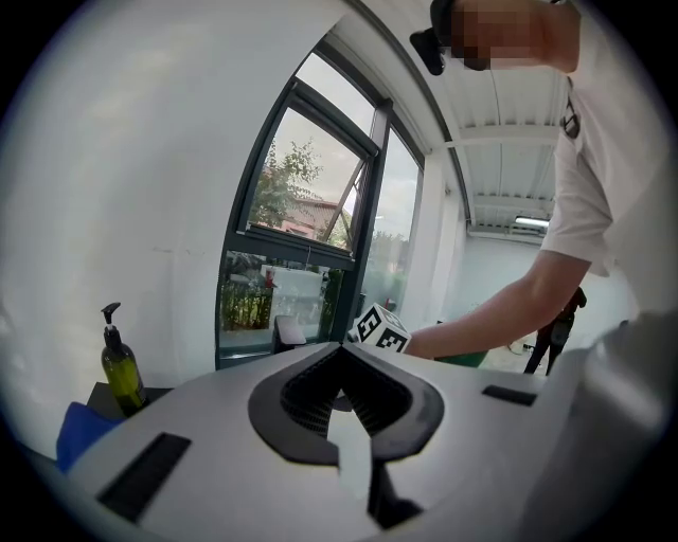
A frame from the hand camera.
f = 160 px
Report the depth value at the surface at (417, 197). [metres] Roughly 1.879 m from the viewpoint.
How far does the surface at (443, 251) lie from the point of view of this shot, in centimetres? Depth: 221.5 cm.
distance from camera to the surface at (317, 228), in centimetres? Roughly 89.7 cm.
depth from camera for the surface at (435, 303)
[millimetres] Roughly 2194 mm from the viewpoint.
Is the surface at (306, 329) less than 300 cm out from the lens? yes
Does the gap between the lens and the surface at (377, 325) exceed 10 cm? yes
